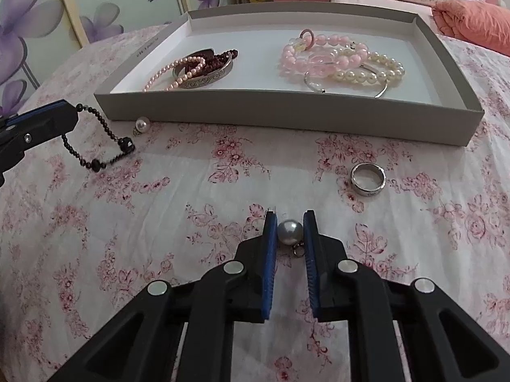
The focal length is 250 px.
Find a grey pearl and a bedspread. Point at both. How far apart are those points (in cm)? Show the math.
Grey pearl: at (289, 230), depth ~ 11.8 cm
Bedspread: at (487, 221), depth ~ 11.6 cm
Difference across the image ~ 12.3 cm
Depth difference = 11.8 - 11.6 = 0.2 cm
Straight-line distance = sqrt(difference across the image**2 + depth difference**2) = sqrt(12.3**2 + 0.2**2) = 12.3 cm
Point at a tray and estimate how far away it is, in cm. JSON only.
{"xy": [453, 115], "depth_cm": 13.4}
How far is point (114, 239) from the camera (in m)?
0.124
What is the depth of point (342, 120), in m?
0.156
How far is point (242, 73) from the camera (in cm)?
22.6
